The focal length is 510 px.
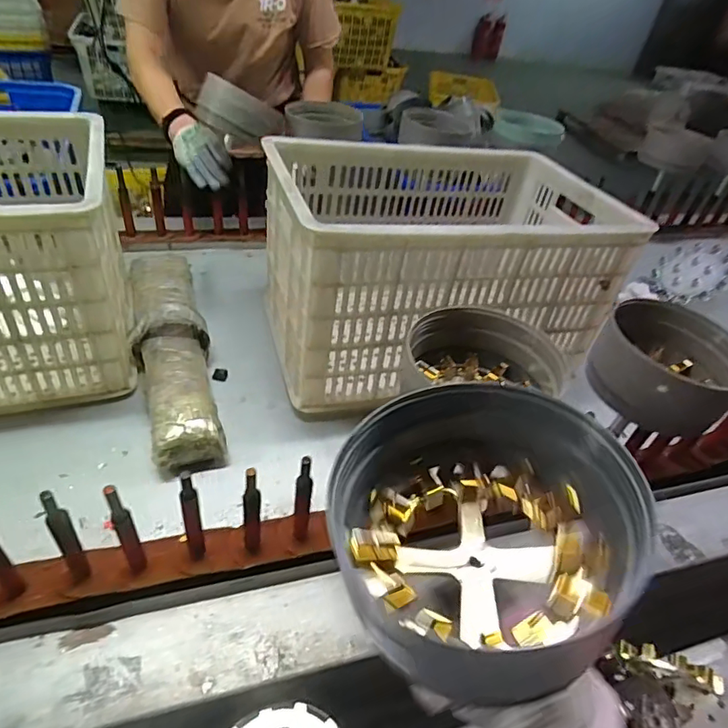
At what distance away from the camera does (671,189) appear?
1386 millimetres

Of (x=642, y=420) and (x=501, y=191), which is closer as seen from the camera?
(x=642, y=420)

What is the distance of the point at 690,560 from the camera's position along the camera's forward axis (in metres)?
0.611

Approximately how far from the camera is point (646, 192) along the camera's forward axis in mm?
1394

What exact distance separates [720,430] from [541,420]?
60.1 centimetres

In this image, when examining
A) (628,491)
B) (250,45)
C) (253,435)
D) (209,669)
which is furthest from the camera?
(250,45)

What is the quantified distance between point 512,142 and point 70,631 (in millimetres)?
1122

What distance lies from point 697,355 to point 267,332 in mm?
581

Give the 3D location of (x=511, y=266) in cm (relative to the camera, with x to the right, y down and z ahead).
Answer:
(18.9, -12.5, 64.7)

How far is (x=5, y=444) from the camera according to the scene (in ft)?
1.998

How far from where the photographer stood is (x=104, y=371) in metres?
0.641

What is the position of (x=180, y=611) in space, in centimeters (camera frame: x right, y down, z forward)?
(-17.6, 23.6, 48.4)

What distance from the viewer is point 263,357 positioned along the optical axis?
0.761 m

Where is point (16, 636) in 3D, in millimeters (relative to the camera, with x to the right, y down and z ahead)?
(-308, 242, 449)

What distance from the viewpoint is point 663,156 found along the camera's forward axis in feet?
4.311

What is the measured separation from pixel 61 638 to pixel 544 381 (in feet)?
1.622

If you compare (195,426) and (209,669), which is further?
(195,426)

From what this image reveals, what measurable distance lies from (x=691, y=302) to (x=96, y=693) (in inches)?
49.91

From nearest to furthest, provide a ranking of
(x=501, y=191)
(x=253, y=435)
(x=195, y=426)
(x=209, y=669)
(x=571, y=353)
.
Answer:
1. (x=209, y=669)
2. (x=195, y=426)
3. (x=253, y=435)
4. (x=571, y=353)
5. (x=501, y=191)

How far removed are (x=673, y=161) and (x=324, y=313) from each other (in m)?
1.218

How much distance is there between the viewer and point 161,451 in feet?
1.837

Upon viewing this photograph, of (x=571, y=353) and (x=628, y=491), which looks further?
(x=571, y=353)

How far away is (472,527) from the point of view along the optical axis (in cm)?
28.2
